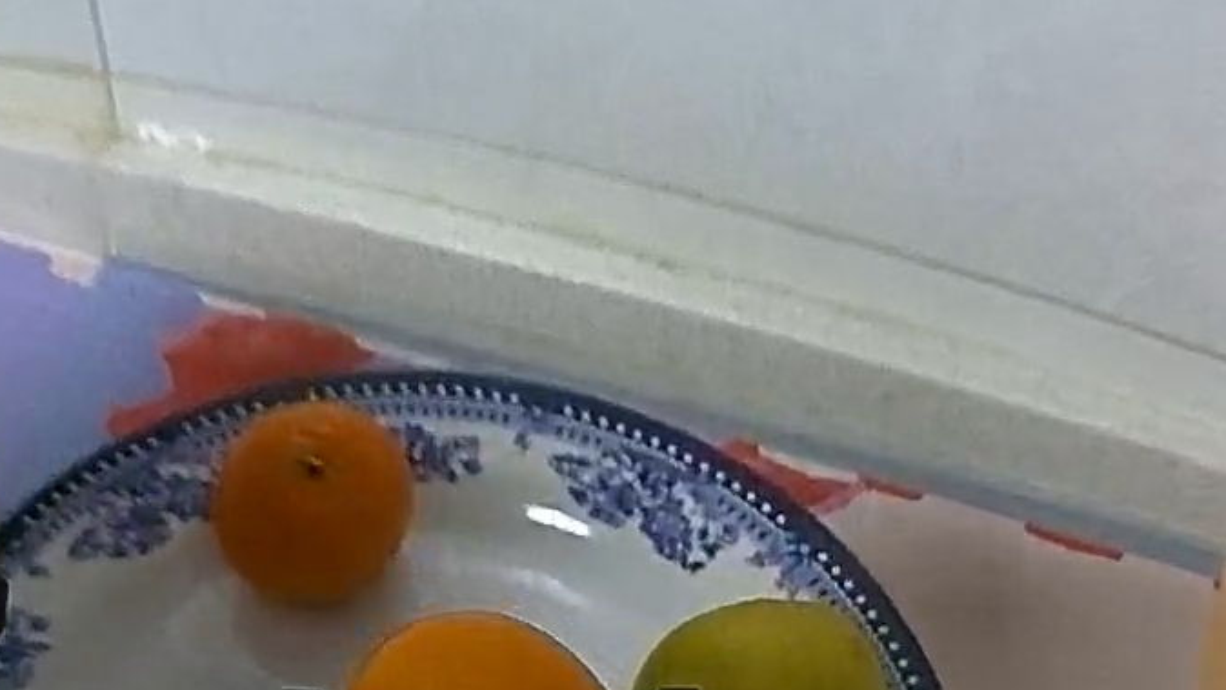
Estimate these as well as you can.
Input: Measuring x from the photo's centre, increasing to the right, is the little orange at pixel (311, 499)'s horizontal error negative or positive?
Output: Negative
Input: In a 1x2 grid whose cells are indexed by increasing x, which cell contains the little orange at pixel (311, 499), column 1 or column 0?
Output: Column 0
